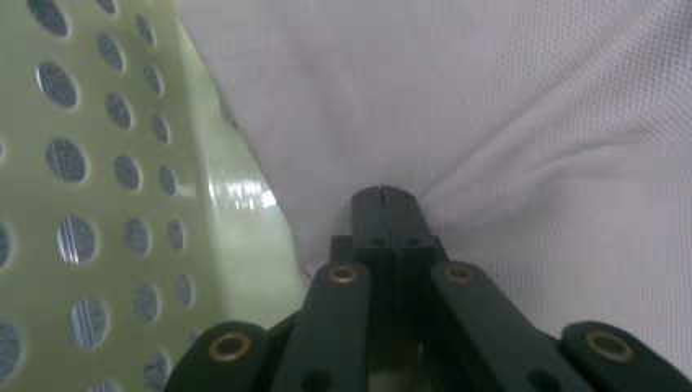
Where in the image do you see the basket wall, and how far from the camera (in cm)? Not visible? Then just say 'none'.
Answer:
(98, 203), 7.0 cm
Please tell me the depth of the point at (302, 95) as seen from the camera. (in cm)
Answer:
11.9
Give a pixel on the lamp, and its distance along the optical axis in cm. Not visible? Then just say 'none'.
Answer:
none
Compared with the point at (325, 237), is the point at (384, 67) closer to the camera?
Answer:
no
